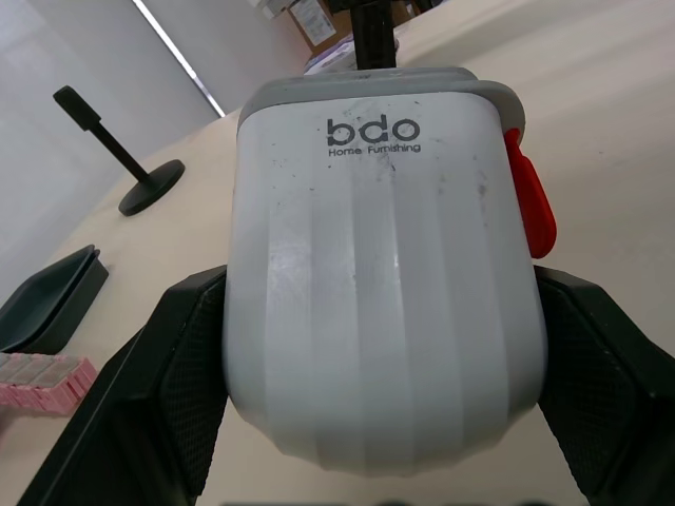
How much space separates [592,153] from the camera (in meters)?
0.189

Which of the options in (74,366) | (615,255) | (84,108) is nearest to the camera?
(615,255)

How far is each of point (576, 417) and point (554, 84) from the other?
0.755ft

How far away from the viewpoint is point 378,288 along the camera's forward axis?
2.72 inches

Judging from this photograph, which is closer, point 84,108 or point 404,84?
point 404,84

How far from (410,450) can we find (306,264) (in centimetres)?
3.5

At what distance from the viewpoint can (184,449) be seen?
66 mm

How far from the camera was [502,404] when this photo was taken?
0.216ft

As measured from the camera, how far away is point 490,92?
0.091 m

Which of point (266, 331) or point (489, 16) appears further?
point (489, 16)

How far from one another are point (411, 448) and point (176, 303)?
1.85 inches

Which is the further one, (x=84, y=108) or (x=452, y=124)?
(x=84, y=108)

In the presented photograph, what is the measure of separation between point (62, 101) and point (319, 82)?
471 mm

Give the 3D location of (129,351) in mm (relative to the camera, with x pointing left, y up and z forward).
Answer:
(34, -17, 67)

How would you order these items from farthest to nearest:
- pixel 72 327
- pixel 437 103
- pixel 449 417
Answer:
pixel 72 327, pixel 437 103, pixel 449 417

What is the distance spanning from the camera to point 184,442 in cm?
6.6

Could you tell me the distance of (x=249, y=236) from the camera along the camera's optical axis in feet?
0.259

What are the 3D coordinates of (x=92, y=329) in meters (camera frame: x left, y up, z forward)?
(0.192, -0.063, 0.323)

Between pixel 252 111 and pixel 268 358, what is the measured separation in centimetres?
5.6

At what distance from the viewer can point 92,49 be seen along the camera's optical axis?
0.790 metres

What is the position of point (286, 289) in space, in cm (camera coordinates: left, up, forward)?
(0.9, -0.7, 7.2)

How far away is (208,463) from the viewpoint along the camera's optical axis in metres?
0.076

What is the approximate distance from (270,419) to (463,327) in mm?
35
